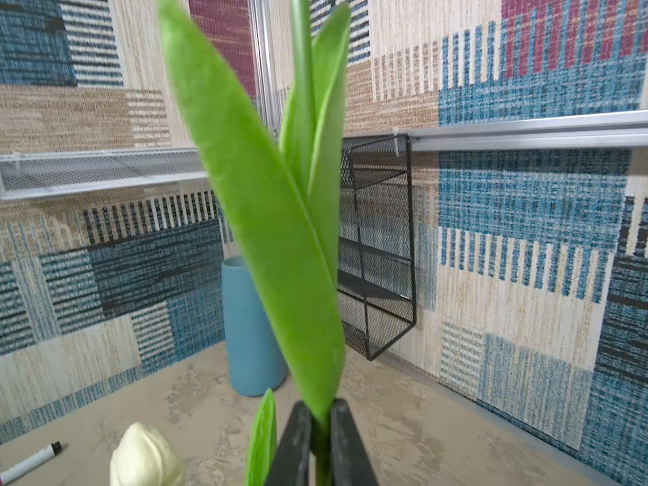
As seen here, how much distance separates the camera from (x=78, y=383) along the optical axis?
61.1 cm

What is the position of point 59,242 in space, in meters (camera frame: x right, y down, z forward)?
(-0.461, -0.001, 0.555)

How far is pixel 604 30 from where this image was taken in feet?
1.042

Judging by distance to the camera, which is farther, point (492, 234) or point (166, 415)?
point (166, 415)

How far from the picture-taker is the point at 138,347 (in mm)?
670

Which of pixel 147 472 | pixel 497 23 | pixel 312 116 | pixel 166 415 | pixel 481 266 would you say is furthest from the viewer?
pixel 166 415

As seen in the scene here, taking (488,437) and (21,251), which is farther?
(21,251)

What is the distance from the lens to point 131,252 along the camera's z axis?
631mm

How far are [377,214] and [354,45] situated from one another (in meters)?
0.277

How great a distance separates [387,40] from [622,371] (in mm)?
516

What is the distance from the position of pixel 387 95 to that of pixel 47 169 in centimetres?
55.0

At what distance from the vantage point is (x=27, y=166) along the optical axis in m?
0.475

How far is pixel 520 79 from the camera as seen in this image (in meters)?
0.381

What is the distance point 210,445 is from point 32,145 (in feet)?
1.720

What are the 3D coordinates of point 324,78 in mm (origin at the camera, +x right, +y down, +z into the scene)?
(0, -38, 79)

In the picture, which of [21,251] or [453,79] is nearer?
[453,79]

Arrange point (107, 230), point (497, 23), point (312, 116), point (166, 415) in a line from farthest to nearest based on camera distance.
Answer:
point (107, 230), point (166, 415), point (497, 23), point (312, 116)

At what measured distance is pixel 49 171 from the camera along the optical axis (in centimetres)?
49.6

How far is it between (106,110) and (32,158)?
0.141 meters

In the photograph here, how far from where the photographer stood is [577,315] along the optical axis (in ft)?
1.318

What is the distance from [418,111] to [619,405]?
0.436 metres

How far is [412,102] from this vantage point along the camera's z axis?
0.492 metres

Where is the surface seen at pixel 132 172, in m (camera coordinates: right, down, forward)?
(-0.348, -0.119, 0.575)
